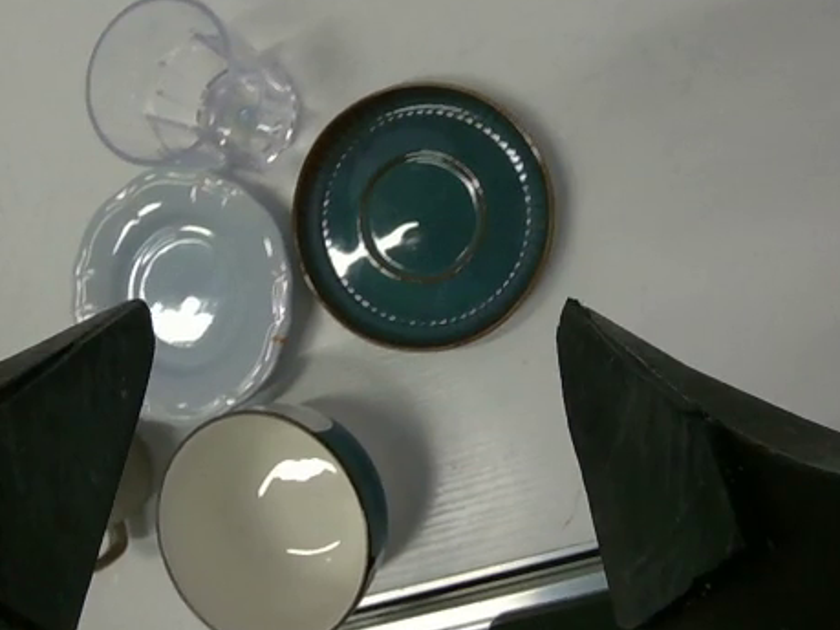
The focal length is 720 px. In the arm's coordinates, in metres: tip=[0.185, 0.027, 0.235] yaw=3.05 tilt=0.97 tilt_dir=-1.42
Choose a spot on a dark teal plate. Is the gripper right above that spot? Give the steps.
Dark teal plate: pixel (421, 204)
Spot straight below the gripper: (518, 290)
Error right in the image ≈ -0.051 m
Error up in the image ≈ 0.045 m
Image right, in the arm's axes = (cos(yaw), sin(yaw)) = (cos(3.05), sin(3.05)) = (-0.996, 0.091)
Image up, in the arm's axes = (-sin(yaw), cos(yaw)) = (-0.091, -0.996)
Move = error right × image right + error up × image up = -0.051 × (-0.996, 0.091) + 0.045 × (-0.091, -0.996) = (0.047, -0.049) m
New position = tip + move = (0.185, 0.027) + (0.047, -0.049) = (0.232, -0.022) m
Distance to move = √(0.047² + (-0.049)²) = 0.068 m
Lined up (within 0.02 m)? 0.068 ≥ 0.02, so no
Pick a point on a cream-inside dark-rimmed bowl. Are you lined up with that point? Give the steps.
Cream-inside dark-rimmed bowl: pixel (271, 500)
Spot straight below the gripper: (518, 290)
Error right in the image ≈ -0.113 m
Error up in the image ≈ -0.102 m
Image right, in the arm's axes = (cos(yaw), sin(yaw)) = (cos(3.05), sin(3.05)) = (-0.996, 0.091)
Image up, in the arm's axes = (-sin(yaw), cos(yaw)) = (-0.091, -0.996)
Move = error right × image right + error up × image up = -0.113 × (-0.996, 0.091) + (-0.102) × (-0.091, -0.996) = (0.122, 0.091) m
New position = tip + move = (0.185, 0.027) + (0.122, 0.091) = (0.307, 0.118) m
Distance to move = √(0.122² + 0.091²) = 0.152 m
Lined up (within 0.02 m)? 0.152 ≥ 0.02, so no
